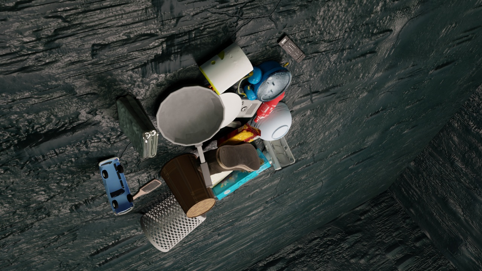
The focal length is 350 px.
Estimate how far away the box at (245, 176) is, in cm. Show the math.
Edges: (214, 195), (266, 156)
True size: about 24.2 cm
Size in the image = sqrt((266 - 214)^2 + (195 - 156)^2) = 65 px
Depth = focal length * true size / size in the image = 350 * 24.2 / 65 = 130.3 cm
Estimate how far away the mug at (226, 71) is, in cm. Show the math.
Edges: (208, 81), (246, 55)
True size: about 11.1 cm
Size in the image = sqrt((246 - 208)^2 + (81 - 55)^2) = 46 px
Depth = focal length * true size / size in the image = 350 * 11.1 / 46 = 84.5 cm
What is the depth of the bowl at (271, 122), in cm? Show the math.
Edges: (259, 137), (291, 115)
True size: about 13.1 cm
Size in the image = sqrt((291 - 259)^2 + (137 - 115)^2) = 39 px
Depth = focal length * true size / size in the image = 350 * 13.1 / 39 = 117.6 cm
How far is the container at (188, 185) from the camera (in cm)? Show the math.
Edges: (174, 157), (202, 214)
True size: about 20.2 cm
Size in the image = sqrt((202 - 174)^2 + (214 - 157)^2) = 64 px
Depth = focal length * true size / size in the image = 350 * 20.2 / 64 = 110.5 cm
